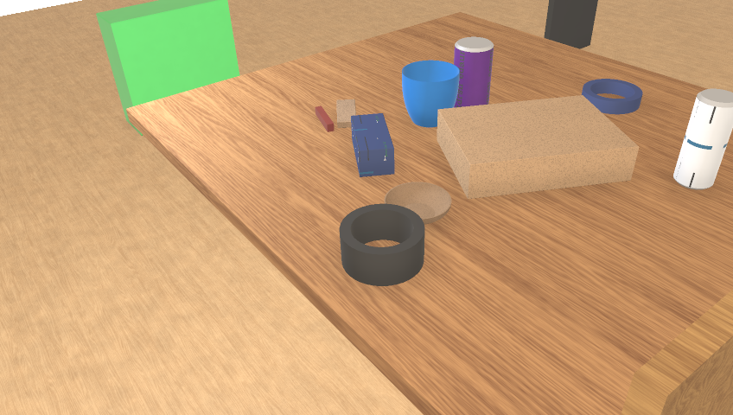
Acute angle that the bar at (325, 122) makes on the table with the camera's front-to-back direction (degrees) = 18
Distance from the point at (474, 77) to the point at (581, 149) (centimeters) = 25.9
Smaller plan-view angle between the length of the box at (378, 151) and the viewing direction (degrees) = 5
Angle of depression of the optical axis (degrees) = 34
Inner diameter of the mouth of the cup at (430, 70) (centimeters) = 9.5
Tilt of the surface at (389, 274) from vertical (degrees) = 0
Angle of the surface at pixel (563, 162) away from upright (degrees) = 0
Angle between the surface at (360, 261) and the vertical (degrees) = 0
